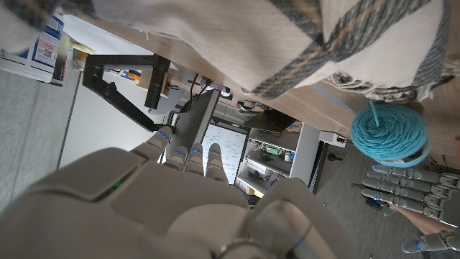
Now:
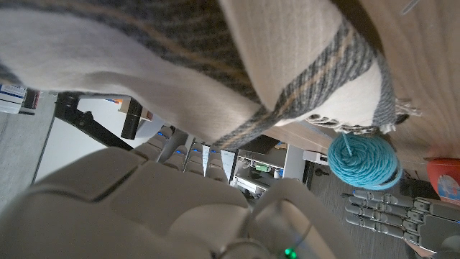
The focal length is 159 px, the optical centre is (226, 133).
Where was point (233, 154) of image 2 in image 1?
[244, 135]
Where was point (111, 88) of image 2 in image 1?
[167, 23]
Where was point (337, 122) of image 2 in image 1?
[370, 85]
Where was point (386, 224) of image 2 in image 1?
[405, 199]
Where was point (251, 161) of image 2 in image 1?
[262, 143]
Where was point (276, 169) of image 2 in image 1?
[287, 152]
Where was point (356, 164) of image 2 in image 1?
[382, 135]
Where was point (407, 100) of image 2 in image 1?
[457, 57]
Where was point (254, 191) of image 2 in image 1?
[263, 172]
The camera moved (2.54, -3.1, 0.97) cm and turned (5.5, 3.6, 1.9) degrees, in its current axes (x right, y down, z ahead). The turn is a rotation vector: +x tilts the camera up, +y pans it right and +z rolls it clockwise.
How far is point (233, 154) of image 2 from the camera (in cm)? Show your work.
Same point in image 1: (244, 135)
Lens distortion: small
Corrected for the turn = (244, 135) rotated by (-5.5, -3.6, -1.9) degrees = (234, 150)
Disparity in y = 150 - 154 = -4 px, too small to triangulate
Depth ≈ 236.1 cm
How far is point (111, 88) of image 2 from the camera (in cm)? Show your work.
Same point in image 1: (167, 23)
Lens distortion: small, but non-square pixels can throw off triangulation
Depth ≈ 10.4 cm
